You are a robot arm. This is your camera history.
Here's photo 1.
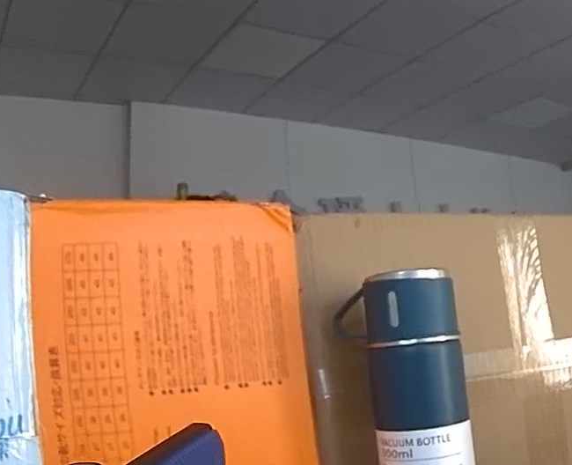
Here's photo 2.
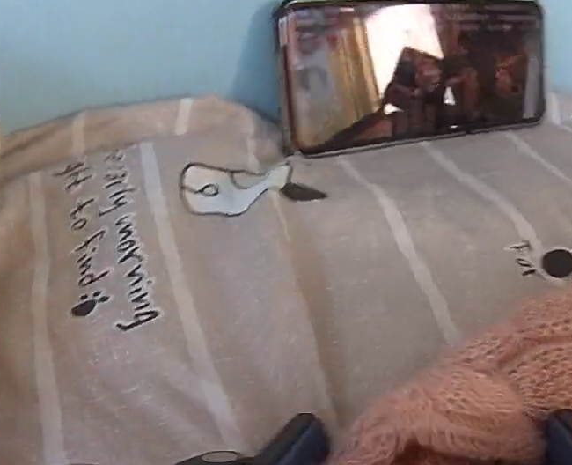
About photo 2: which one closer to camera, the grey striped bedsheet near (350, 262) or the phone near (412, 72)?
The grey striped bedsheet is nearer the lens.
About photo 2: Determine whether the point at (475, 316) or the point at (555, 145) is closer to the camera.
Pretty sure it's the point at (475, 316).
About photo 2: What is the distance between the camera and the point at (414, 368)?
The camera is 0.2 metres from the point at (414, 368).
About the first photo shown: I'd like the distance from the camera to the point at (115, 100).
Somewhere near 4.3 metres.
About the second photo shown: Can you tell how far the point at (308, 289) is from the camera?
It's roughly 0.2 metres from the lens.
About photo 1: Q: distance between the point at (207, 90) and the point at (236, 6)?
About 1.0 metres.
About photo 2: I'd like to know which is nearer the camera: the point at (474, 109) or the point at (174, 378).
The point at (174, 378) is closer.
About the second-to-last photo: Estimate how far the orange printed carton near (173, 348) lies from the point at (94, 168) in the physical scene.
That's roughly 3.9 metres.
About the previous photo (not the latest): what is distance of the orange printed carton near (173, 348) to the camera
0.4 metres.
